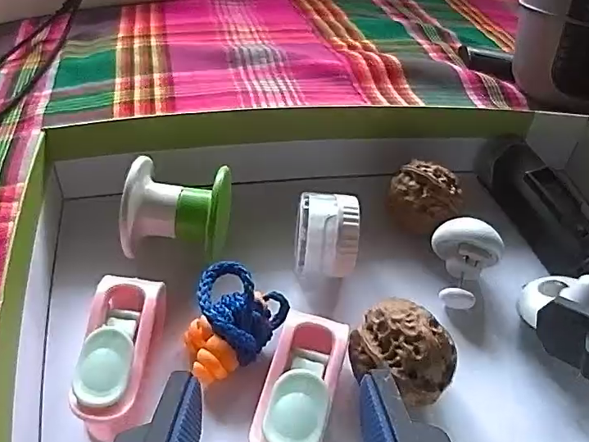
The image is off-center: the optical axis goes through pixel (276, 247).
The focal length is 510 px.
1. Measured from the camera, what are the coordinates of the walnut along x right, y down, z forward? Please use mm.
32, 24, 127
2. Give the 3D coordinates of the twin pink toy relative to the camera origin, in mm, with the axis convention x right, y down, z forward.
-42, 25, 122
